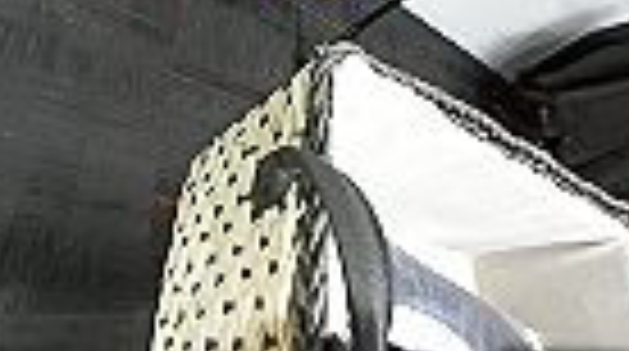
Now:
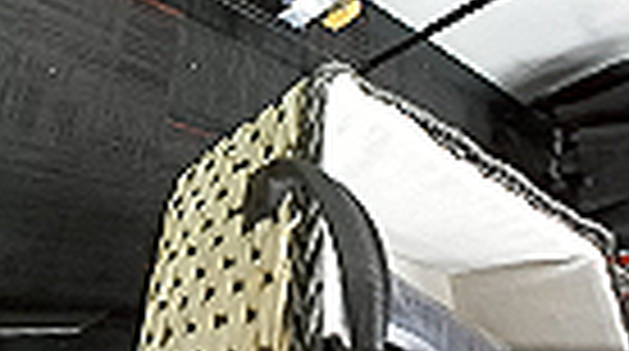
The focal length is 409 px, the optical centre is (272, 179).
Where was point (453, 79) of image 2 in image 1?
[442, 57]
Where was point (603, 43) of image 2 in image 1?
[579, 16]
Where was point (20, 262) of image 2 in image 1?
[43, 184]
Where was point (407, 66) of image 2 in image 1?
[397, 39]
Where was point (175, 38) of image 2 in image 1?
[179, 1]
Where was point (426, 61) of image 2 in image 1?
[416, 38]
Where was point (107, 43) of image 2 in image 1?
[117, 0]
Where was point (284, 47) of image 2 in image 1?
[280, 15]
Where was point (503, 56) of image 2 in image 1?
[487, 33]
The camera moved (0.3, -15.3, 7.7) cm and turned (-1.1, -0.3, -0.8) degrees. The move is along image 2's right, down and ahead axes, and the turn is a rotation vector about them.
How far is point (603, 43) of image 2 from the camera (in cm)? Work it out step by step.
Same point in image 1: (579, 16)
Lens distortion: small
With the camera's turn undone = (579, 16) rotated by (1.1, 0.3, 0.8) degrees = (587, 11)
Parallax in y = 11 - 43 = -32 px
Pixels from centre = 11 - 179 = -168 px
Depth = (focal length * move down - pixels from centre * move ahead) / parallax = (409 * (-15.3) - (-168) * 7.7) / (-32) = (-6257.7 - (-1293.6)) / (-32) = -4964.1 / (-32) = 155.1 cm
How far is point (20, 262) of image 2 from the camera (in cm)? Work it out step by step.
Same point in image 1: (43, 184)
Lens distortion: small
With the camera's turn undone = (43, 184) rotated by (1.1, 0.3, 0.8) degrees = (46, 173)
Parallax in y = 173 - 262 = -89 px
Pixels from centre = 173 - 179 = -6 px
Depth = (focal length * move down - pixels from centre * move ahead) / parallax = (409 * (-15.3) - (-6) * 7.7) / (-89) = (-6257.7 - (-46.2)) / (-89) = -6211.5 / (-89) = 69.8 cm
